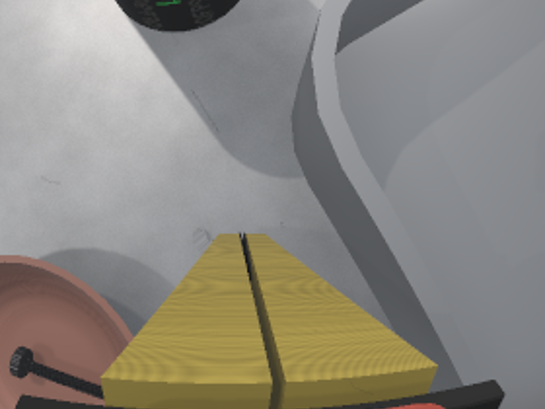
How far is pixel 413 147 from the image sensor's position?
178 mm

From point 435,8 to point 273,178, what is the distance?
0.11m

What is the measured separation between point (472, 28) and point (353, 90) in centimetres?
6.8

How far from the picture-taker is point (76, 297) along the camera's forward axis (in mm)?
164

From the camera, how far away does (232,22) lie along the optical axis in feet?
0.59

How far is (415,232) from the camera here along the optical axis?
17.8 centimetres

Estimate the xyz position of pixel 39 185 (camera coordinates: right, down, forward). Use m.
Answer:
(-0.102, -0.006, 0.176)

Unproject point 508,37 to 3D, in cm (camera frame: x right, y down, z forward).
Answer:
(11.6, -7.4, 18.0)

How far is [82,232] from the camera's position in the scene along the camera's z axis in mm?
176

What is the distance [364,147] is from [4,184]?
6.31 inches

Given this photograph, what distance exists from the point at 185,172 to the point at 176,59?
49mm

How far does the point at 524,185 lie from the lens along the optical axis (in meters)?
0.18

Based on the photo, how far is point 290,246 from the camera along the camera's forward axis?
17.9 centimetres

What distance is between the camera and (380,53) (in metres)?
0.18
